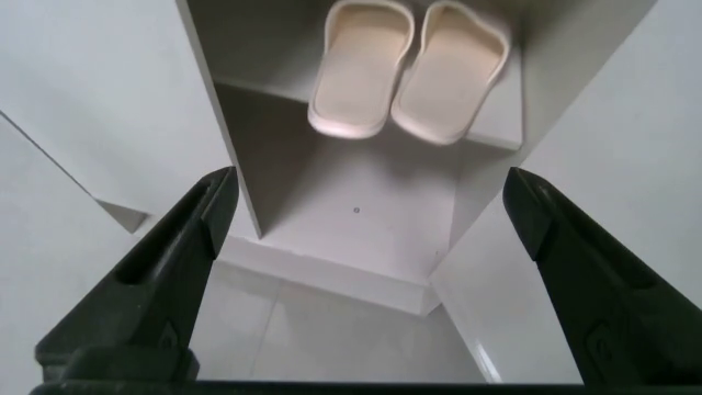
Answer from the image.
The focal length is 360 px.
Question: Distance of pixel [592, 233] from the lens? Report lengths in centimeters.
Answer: 8.8 centimeters

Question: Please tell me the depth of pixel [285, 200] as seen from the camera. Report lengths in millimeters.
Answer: 498 millimeters

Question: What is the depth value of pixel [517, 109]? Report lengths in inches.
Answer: 12.6 inches

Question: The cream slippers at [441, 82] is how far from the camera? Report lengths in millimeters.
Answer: 313 millimeters

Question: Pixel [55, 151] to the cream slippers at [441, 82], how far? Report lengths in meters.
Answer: 0.413 meters

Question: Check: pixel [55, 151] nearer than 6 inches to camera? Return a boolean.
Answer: False

